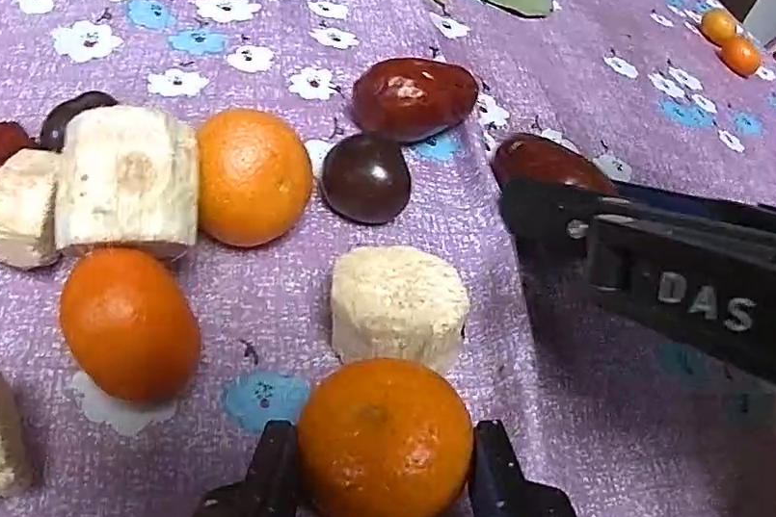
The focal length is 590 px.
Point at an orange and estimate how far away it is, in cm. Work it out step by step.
Position in the image: (385, 432)
Edges: (300, 454), (473, 435)
Apparent span = √((473 − 300)² + (454 − 435)²) = 174 px
Physical span ≈ 3.3 cm
Distance = focal length × physical span ÷ apparent span = 590 × 3.3 ÷ 174 = 11.2 cm
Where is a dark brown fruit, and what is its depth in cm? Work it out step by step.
Position in the image: (363, 180)
Edges: (365, 134), (365, 223)
Apparent span = 223 − 134 = 89 px
Physical span ≈ 2.6 cm
Distance = focal length × physical span ÷ apparent span = 590 × 2.6 ÷ 89 = 17.2 cm
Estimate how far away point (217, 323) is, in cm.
14.4
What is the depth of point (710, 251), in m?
0.09
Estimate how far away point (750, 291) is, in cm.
8.5
